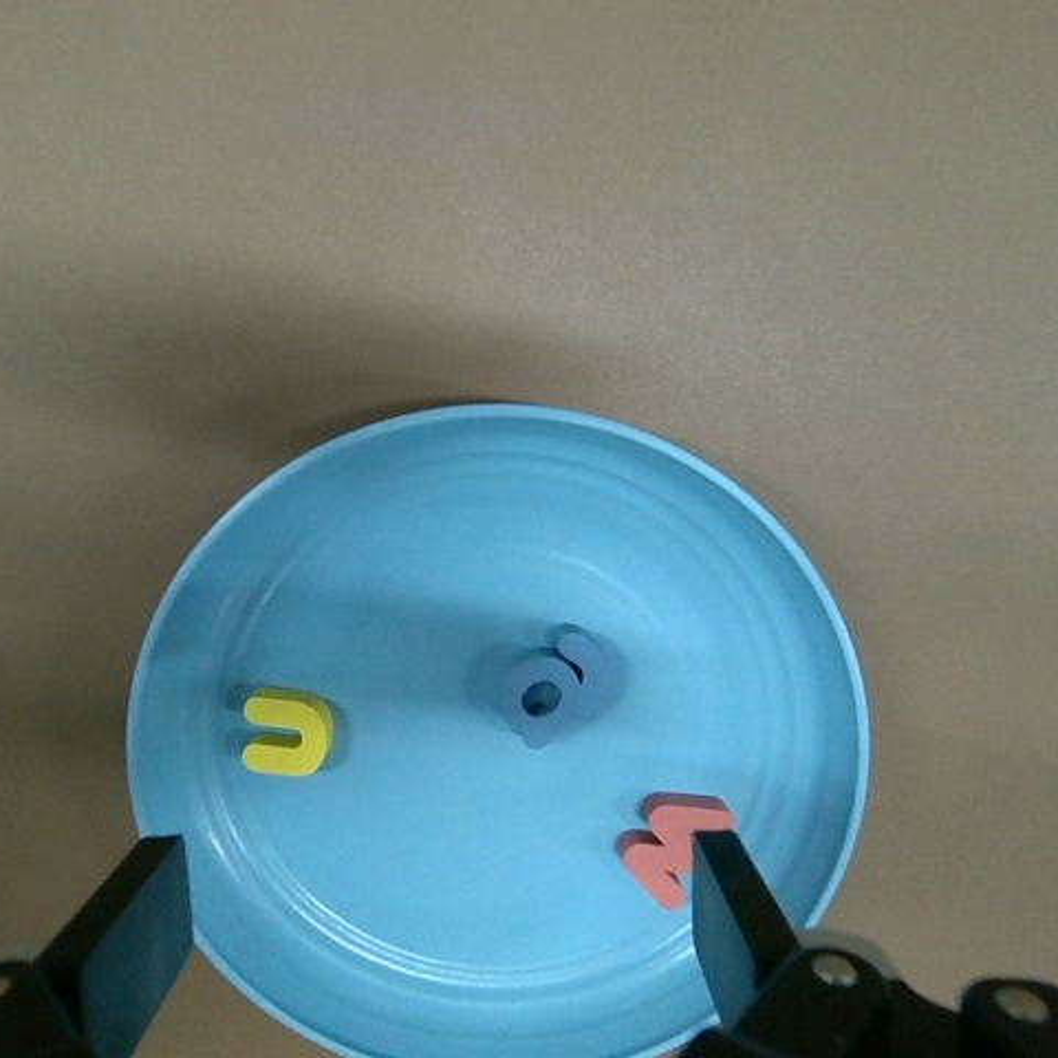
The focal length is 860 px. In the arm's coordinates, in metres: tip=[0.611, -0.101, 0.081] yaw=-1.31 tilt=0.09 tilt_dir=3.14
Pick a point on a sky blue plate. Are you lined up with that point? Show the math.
Sky blue plate: at (494, 510)
Where the gripper would land: (463, 686)
Offset right in the picture ≈ 0.010 m
Offset up in the picture ≈ 0.051 m
Picture right, in the arm's axes = (cos(yaw), sin(yaw)) = (cos(-1.31), sin(-1.31)) = (0.258, -0.966)
Picture up, in the arm's axes = (-sin(yaw), cos(yaw)) = (0.966, 0.258)
Move = offset right × picture right + offset up × picture up = 0.010 × (0.258, -0.966) + 0.051 × (0.966, 0.258) = (0.052, 0.003) m
New position = tip + move = (0.611, -0.101) + (0.052, 0.003) = (0.663, -0.098) m
Length of the move = √(0.052² + 0.003²) = 0.052 m
Lined up (within 0.02 m)? 0.052 ≥ 0.02, so no
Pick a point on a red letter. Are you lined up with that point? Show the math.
Red letter: at (675, 840)
Where the gripper would land: (463, 686)
Offset right in the picture ≈ 0.061 m
Offset up in the picture ≈ -0.046 m
Picture right, in the arm's axes = (cos(yaw), sin(yaw)) = (cos(-1.31), sin(-1.31)) = (0.258, -0.966)
Picture up, in the arm's axes = (-sin(yaw), cos(yaw)) = (0.966, 0.258)
Move = offset right × picture right + offset up × picture up = 0.061 × (0.258, -0.966) + (-0.046) × (0.966, 0.258) = (-0.029, -0.071) m
New position = tip + move = (0.611, -0.101) + (-0.029, -0.071) = (0.582, -0.172) m
Length of the move = √((-0.029)² + (-0.071)²) = 0.077 m
Lined up (within 0.02 m)? 0.077 ≥ 0.02, so no
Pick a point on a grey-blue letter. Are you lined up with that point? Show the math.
Grey-blue letter: at (554, 686)
Where the gripper would land: (463, 686)
Offset right in the picture ≈ 0.025 m
Offset up in the picture ≈ 0.002 m
Picture right, in the arm's axes = (cos(yaw), sin(yaw)) = (cos(-1.31), sin(-1.31)) = (0.258, -0.966)
Picture up, in the arm's axes = (-sin(yaw), cos(yaw)) = (0.966, 0.258)
Move = offset right × picture right + offset up × picture up = 0.025 × (0.258, -0.966) + 0.002 × (0.966, 0.258) = (0.008, -0.024) m
New position = tip + move = (0.611, -0.101) + (0.008, -0.024) = (0.619, -0.125) m
Length of the move = √(0.008² + (-0.024)²) = 0.025 m
Lined up (within 0.02 m)? 0.025 ≥ 0.02, so no
